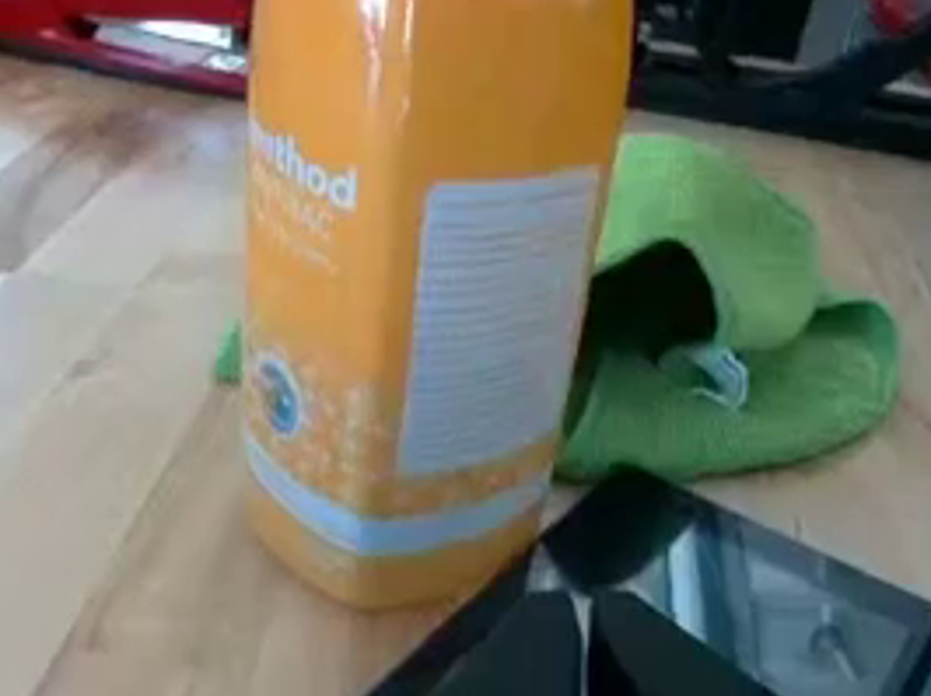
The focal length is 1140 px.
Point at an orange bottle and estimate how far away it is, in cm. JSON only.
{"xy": [442, 29], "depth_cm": 22.8}
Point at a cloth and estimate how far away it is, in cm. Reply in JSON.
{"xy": [736, 358], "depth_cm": 41.9}
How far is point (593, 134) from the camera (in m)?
0.26
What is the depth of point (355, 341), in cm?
26.7
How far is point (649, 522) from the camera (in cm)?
35.5
